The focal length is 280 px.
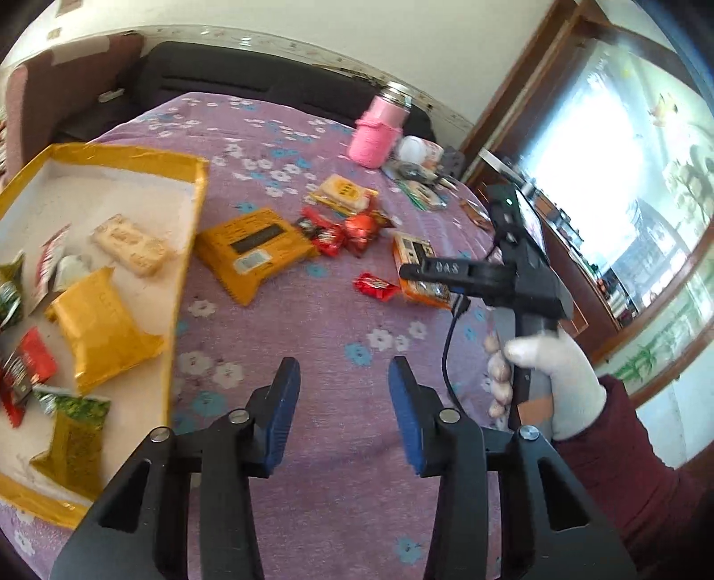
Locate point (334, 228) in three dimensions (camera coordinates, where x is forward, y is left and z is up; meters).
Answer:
(0.298, 0.010, 0.071)

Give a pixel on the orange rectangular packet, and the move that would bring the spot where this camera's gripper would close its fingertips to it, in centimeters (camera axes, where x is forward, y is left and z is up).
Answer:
(253, 250), offset (9.1, 7.6, 7.0)

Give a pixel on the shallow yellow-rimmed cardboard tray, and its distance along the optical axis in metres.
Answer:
(186, 250), 0.162 metres

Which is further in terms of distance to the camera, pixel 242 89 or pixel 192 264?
pixel 242 89

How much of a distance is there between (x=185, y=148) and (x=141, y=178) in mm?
106

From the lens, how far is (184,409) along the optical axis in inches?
5.40

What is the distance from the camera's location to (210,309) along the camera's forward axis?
0.19 meters

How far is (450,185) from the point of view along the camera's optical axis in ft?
2.21

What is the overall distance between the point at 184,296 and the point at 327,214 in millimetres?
206

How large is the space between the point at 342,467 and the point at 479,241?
1.630ft

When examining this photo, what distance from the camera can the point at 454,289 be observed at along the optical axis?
0.718ft

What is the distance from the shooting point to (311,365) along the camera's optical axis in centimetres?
19.9

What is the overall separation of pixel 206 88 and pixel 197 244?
141.9cm

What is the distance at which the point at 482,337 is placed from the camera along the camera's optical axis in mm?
315

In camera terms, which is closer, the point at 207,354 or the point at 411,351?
the point at 207,354

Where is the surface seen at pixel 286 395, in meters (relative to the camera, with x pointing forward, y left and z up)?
(0.089, 0.020, -0.036)

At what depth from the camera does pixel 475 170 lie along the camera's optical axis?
1.42 meters

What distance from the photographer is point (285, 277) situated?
24.4 centimetres

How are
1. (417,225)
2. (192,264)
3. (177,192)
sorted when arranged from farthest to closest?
(417,225) → (177,192) → (192,264)
